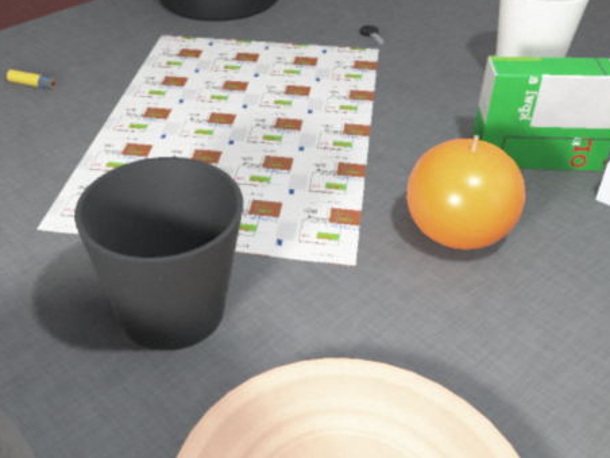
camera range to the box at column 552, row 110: 50.8 centimeters
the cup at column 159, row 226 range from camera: 42.3 centimeters
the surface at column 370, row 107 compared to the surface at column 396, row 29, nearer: the surface at column 370, row 107
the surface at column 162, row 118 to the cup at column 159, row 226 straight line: 18.4 centimeters
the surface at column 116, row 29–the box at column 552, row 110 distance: 42.4 centimeters
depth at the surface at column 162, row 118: 58.1 centimeters
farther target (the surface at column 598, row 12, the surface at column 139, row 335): the surface at column 598, row 12
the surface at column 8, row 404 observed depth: 36.8 centimeters
